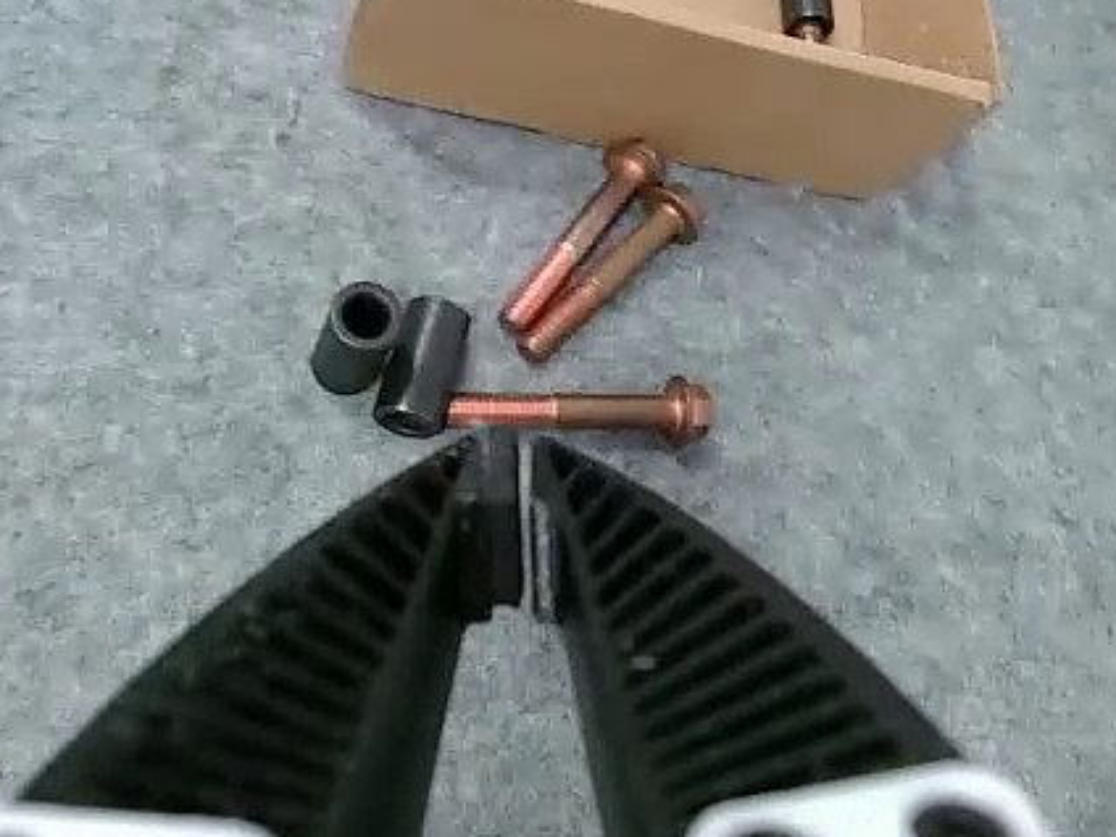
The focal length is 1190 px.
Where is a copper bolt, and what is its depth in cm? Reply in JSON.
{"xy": [683, 414], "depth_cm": 31.3}
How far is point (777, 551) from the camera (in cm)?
31.8
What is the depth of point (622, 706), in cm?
9.2
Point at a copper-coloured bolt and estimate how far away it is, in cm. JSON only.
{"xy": [635, 164], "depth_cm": 34.3}
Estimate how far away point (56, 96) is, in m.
0.31
